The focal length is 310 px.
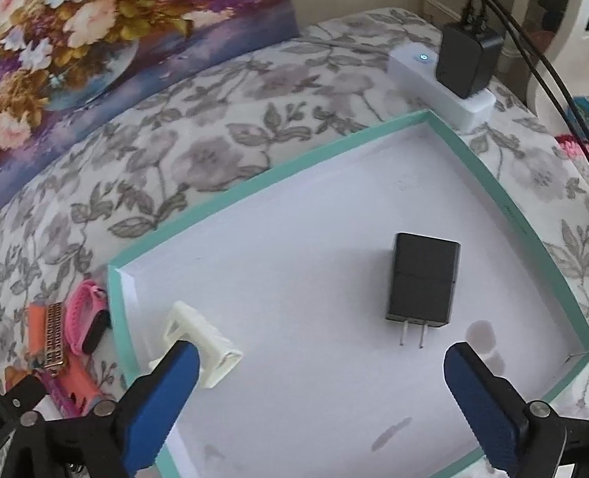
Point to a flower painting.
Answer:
(78,22)

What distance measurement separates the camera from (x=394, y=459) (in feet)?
0.490

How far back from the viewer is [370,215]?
0.730ft

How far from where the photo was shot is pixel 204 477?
0.163m

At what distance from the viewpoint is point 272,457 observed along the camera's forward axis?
16.3 centimetres

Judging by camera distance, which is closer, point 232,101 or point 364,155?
point 364,155

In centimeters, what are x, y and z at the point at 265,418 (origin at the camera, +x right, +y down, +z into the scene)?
(-2.1, 11.6, 17.6)

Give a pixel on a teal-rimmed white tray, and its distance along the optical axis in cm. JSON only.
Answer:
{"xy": [504, 198], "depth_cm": 18.3}

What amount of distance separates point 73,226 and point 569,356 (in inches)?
19.28

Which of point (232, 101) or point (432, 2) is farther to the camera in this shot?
point (432, 2)

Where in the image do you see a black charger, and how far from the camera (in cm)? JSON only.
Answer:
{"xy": [422, 284], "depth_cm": 16.6}

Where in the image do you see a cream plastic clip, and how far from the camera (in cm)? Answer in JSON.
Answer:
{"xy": [203, 343], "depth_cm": 17.3}

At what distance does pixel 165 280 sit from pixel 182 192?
0.084m

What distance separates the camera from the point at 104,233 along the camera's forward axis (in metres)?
0.272

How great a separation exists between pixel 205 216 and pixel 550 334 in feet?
0.900

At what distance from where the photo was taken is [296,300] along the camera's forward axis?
0.676 ft

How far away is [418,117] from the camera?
226 millimetres

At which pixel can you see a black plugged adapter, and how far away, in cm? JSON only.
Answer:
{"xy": [466, 60], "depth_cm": 19.3}

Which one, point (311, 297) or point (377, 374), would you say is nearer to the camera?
point (377, 374)

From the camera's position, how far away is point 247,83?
324 mm

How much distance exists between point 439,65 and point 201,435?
35.8 centimetres

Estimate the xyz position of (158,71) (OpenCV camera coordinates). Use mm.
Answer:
(-185, -224, 338)
